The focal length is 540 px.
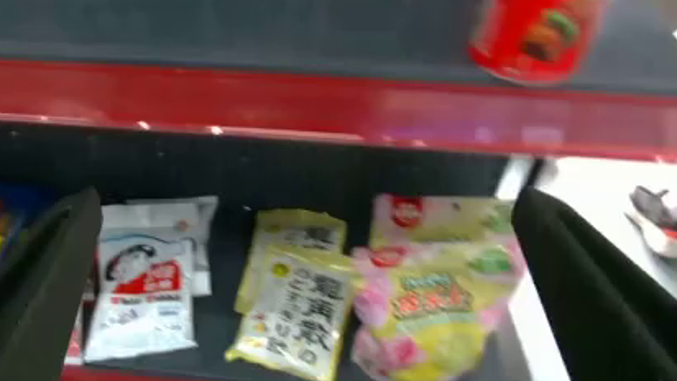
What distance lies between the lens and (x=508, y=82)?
352 millimetres

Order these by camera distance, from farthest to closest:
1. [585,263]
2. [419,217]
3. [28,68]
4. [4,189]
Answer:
[4,189] > [419,217] > [28,68] > [585,263]

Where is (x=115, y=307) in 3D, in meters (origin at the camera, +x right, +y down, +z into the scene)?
(-0.282, 0.150, 0.654)

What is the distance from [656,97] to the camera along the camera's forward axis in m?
0.36

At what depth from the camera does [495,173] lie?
2.661 feet

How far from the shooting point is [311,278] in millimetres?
738

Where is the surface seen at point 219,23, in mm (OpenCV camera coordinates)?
(-86, -121, 395)

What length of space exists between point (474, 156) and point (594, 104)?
0.43 meters

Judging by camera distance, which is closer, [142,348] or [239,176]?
[142,348]

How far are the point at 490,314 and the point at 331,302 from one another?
20.2 centimetres

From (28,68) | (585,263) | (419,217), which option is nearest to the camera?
(585,263)

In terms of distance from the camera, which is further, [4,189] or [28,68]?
[4,189]

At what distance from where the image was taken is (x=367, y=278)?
1.864ft

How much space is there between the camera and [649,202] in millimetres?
1776

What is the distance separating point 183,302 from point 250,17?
1.320ft

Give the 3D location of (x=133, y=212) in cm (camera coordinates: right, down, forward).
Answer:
(-28.6, 3.1, 73.4)

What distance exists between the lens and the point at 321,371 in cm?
64.0

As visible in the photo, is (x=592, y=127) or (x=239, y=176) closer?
(x=592, y=127)

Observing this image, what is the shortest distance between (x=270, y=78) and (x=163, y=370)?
1.450 ft

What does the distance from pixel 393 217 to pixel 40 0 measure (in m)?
0.40

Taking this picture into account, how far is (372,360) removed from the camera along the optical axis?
63.7 cm

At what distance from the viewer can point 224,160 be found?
792 millimetres

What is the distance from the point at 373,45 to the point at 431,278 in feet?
0.92
